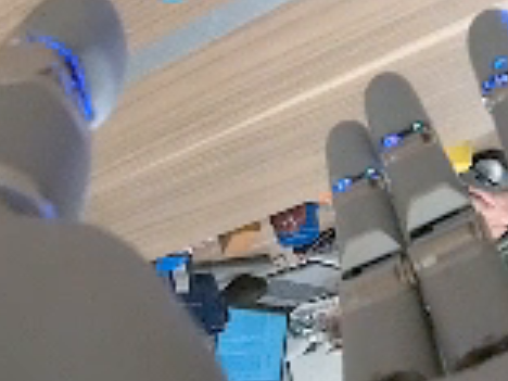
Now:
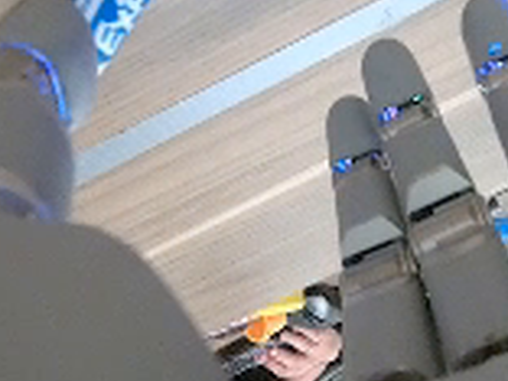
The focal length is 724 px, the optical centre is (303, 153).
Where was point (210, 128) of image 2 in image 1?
out of view
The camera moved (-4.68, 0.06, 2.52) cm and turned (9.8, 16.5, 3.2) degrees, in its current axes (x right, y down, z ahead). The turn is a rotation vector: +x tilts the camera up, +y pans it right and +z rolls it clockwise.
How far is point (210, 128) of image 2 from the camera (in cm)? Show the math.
Same point in image 1: out of view, so can't triangulate
Depth ≈ 28.6 cm
